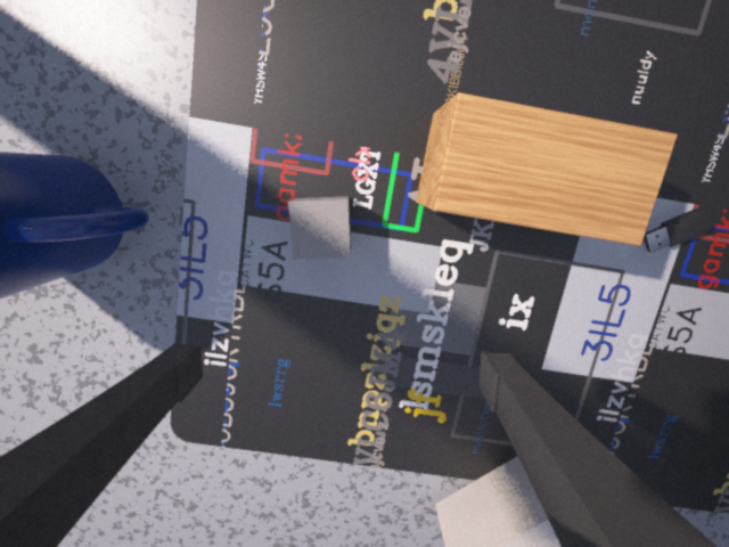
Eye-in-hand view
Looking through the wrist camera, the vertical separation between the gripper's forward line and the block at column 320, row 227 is 3 cm up.
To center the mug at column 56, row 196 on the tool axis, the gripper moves 14 cm to the left and 5 cm up.
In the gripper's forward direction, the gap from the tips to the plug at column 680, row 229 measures 13 cm.
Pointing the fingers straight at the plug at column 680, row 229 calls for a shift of 19 cm to the right and 3 cm up.
